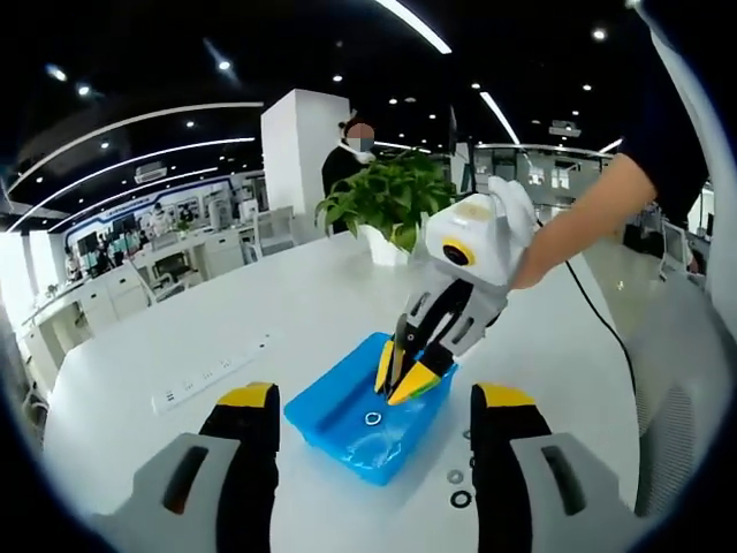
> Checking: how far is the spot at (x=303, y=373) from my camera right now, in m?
The camera is 0.319m from the spot at (x=303, y=373).
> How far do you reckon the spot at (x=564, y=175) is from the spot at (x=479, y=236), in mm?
Around 6138mm, point to point.
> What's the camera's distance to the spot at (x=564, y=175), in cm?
Around 388.1cm.
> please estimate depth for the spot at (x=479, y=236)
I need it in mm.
The camera is 147mm from the spot at (x=479, y=236).
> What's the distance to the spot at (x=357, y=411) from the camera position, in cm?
Maybe 24.9cm.
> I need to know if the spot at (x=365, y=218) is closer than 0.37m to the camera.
No
